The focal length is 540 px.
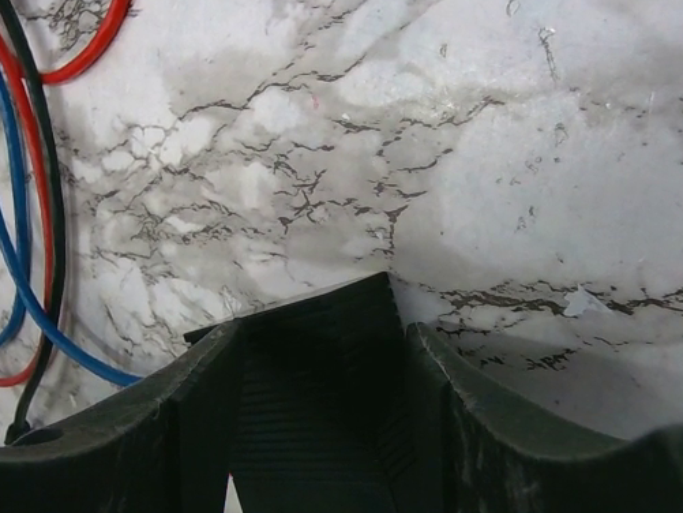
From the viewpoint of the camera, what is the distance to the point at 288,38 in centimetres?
16.3

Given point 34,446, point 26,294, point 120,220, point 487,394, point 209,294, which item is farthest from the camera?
point 26,294

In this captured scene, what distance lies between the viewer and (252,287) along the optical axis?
0.191m

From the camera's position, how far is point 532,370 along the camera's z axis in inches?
5.24

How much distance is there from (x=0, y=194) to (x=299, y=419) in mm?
262

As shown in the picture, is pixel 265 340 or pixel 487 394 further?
pixel 265 340

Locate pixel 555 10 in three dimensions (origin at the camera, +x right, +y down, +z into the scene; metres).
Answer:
(0.047, -0.054, 0.117)

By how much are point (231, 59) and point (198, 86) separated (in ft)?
0.064

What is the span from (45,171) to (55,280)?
2.10 inches

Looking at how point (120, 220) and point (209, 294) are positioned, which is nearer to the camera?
point (209, 294)

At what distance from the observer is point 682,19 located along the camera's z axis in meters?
0.103

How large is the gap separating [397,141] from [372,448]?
0.082 metres

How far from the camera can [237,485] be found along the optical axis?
167 millimetres

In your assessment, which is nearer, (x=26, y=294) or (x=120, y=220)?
(x=120, y=220)

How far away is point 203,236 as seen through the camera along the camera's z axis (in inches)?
8.00

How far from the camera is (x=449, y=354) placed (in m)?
0.114

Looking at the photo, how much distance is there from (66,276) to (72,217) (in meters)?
0.035

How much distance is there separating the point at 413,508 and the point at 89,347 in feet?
0.671

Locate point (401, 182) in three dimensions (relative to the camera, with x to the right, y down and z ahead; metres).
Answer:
(0.017, -0.020, 0.147)

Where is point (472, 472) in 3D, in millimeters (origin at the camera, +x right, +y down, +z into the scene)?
(17, 28, 69)

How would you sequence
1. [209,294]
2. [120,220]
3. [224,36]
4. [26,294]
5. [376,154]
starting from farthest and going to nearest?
[26,294] > [120,220] > [209,294] > [224,36] > [376,154]

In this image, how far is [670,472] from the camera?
3.2 cm

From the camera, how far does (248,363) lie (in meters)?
0.157
